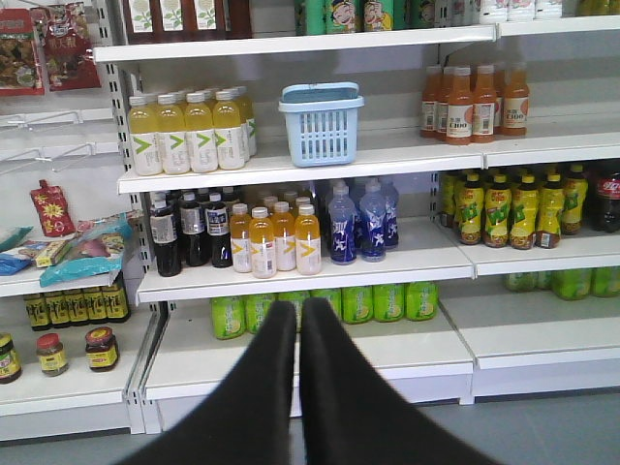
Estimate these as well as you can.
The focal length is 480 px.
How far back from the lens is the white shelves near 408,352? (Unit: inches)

53.4 in.

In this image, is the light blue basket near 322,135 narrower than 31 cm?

Yes.

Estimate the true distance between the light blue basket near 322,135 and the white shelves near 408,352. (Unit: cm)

67.1 cm.

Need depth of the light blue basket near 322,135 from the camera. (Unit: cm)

111.8 cm.

